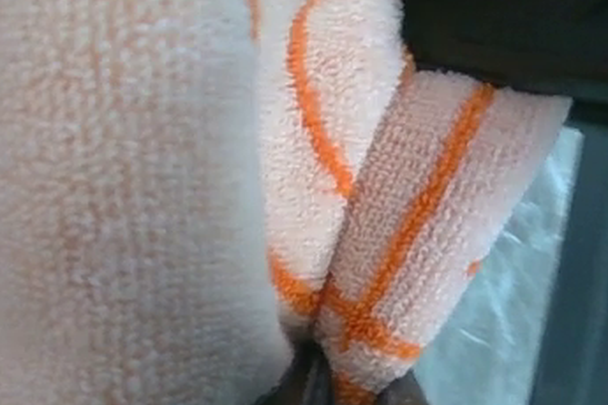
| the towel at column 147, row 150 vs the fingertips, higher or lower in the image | higher |
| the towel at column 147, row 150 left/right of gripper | left |
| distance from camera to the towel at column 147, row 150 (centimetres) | 9 |
